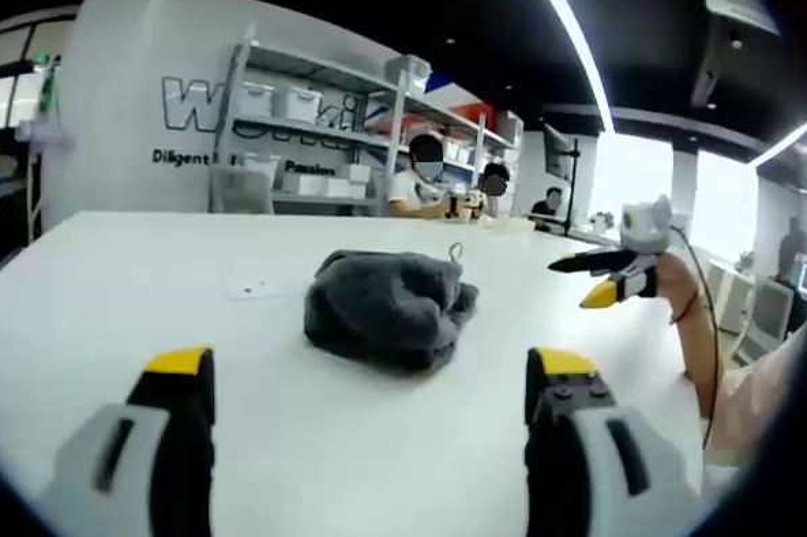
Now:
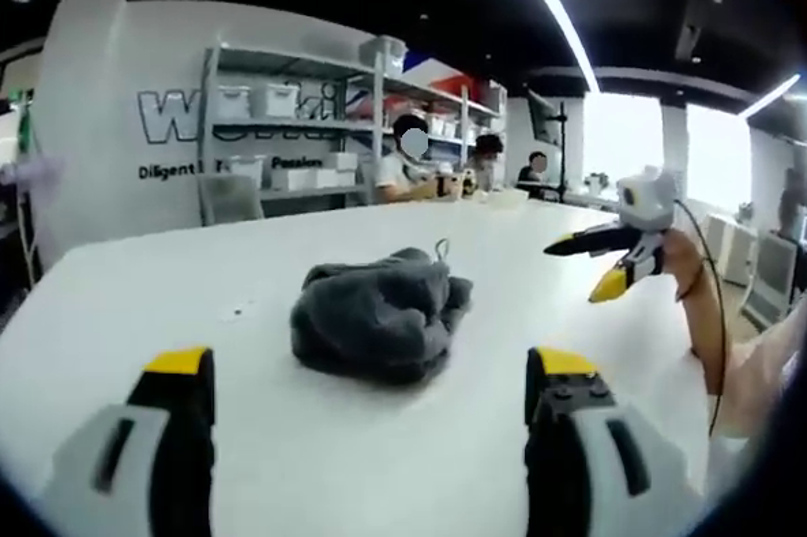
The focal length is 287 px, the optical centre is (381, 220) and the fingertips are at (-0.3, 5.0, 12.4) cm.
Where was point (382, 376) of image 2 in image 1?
[392, 361]
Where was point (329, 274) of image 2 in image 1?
[350, 257]
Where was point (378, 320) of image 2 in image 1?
[395, 301]
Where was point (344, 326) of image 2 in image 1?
[361, 304]
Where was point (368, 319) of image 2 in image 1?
[386, 299]
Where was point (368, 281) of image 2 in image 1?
[389, 265]
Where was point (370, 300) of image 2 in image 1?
[389, 282]
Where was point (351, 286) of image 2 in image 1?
[372, 268]
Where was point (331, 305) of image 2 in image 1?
[352, 284]
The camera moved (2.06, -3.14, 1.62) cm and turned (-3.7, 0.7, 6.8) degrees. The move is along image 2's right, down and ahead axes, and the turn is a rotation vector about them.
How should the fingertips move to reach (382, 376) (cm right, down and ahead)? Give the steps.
In image 1: (392, 361)
Lens distortion: too large to triangulate
Depth ~ 25.8 cm
Right of the camera ~ 0.1 cm
Down from the camera ~ 15.7 cm
Offset = (right, down, depth) - fingertips = (0.1, 15.7, 25.8) - (-0.3, 5.0, 12.4) = (0.4, 10.7, 13.4) cm
Would closing now pinch that exact spot? no
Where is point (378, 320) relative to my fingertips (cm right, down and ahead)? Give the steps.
In image 1: (395, 301)
Lens distortion: small
With the camera's turn undone = (395, 301) rotated by (3.7, -0.7, -6.8) degrees = (400, 279)
Disparity in y = 279 - 320 = -41 px
Pixels from centre = 279 - 220 = 59 px
Depth = (focal length * move down - pixels from centre * move ahead) / disparity = (287 * (-3.14) - 59 * 1.62) / (-41) = (-901.18 - 95.58) / (-41) = -996.76 / (-41) = 24.3 cm
Right of the camera ~ -0.3 cm
Down from the camera ~ 8.9 cm
Offset = (right, down, depth) - fingertips = (-0.3, 8.9, 24.3) - (-0.3, 5.0, 12.4) = (0.0, 3.9, 11.9) cm
Would closing now pinch that exact spot? no
